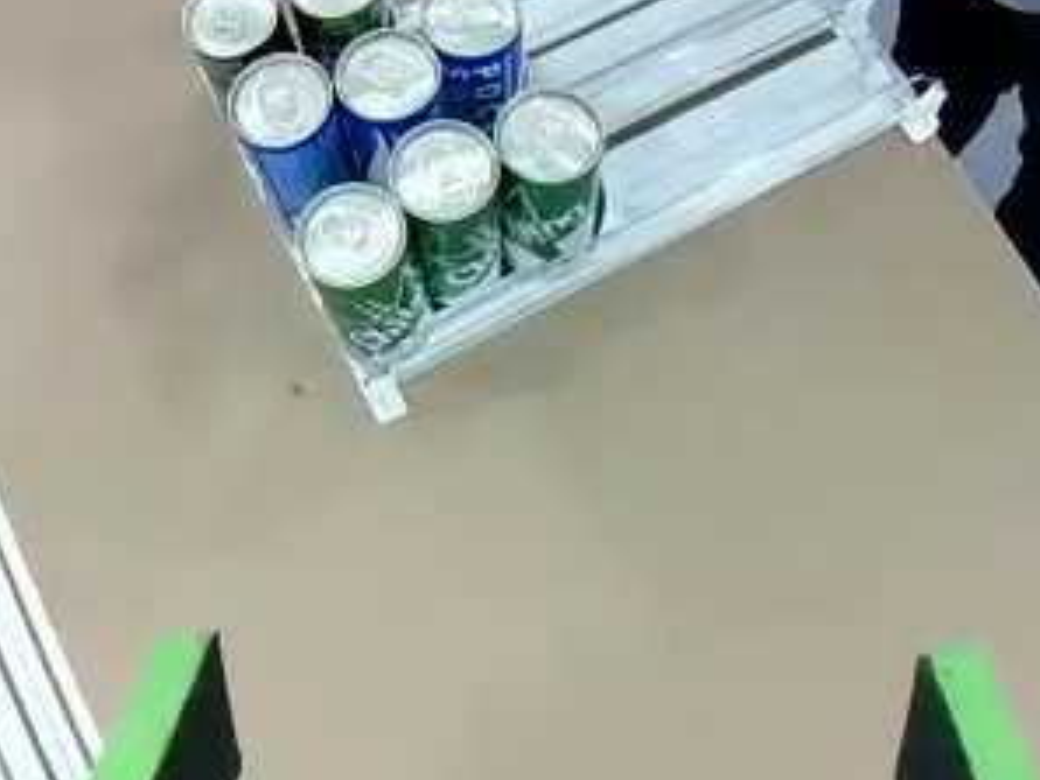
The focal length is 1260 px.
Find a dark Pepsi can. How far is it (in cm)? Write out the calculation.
Pixel: (278, 106)
Endpoints: (250, 154), (331, 112)
Size in pixels = √((331 − 250)² + (154 − 112)²) = 91 px
Real size ≈ 4.4 cm
Distance from the camera = focal length × real size ÷ size in pixels = 1260 × 4.4 ÷ 91 = 60.9 cm
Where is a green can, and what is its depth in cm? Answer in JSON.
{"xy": [442, 166], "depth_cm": 58.1}
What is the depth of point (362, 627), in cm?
65.5
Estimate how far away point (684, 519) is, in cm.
67.3
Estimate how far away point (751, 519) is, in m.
0.672
